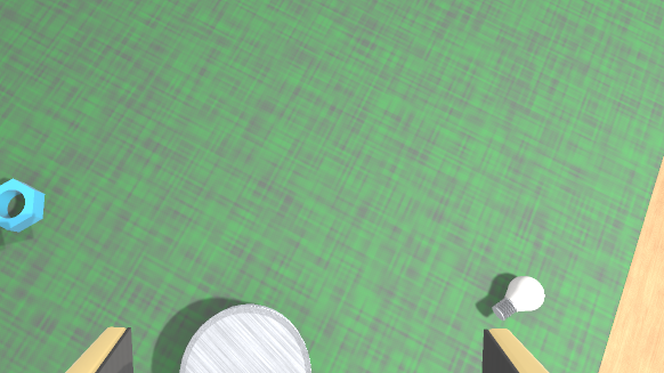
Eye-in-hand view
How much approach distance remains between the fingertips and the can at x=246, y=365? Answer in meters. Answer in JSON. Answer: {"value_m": 0.19}
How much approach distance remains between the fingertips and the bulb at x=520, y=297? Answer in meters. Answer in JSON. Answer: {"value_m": 0.23}
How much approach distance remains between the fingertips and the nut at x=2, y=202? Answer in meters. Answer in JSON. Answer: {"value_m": 0.24}
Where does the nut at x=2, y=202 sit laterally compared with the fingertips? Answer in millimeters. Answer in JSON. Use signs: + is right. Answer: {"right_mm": -222}
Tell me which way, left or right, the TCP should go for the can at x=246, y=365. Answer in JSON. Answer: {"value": "left"}
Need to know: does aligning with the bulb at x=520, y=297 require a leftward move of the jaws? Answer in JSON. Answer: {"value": false}
